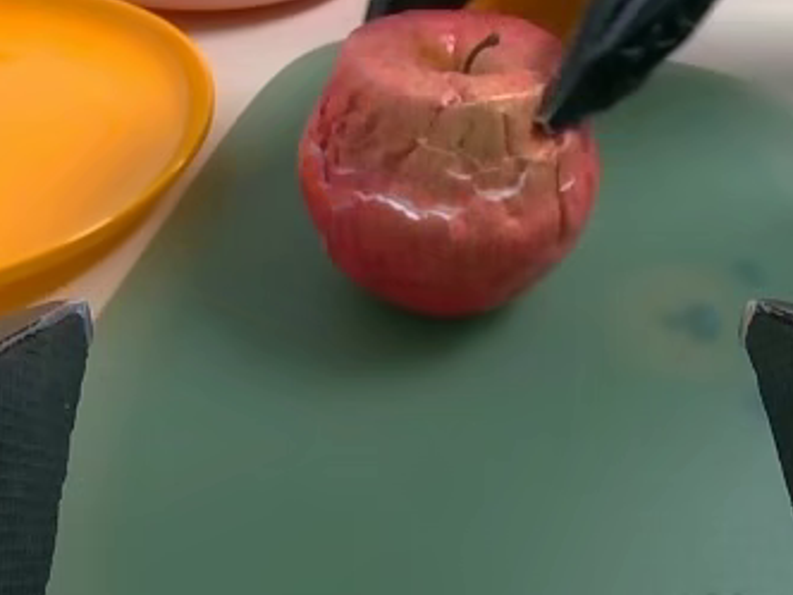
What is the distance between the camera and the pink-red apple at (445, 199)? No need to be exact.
8 inches
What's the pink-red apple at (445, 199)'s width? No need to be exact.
2 inches
